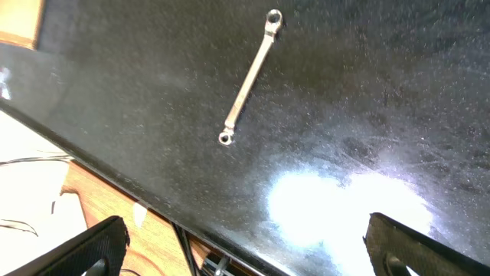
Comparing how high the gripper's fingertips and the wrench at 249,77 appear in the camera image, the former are lower.
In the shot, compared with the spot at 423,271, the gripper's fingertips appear higher.
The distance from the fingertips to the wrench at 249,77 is 29.0 cm.
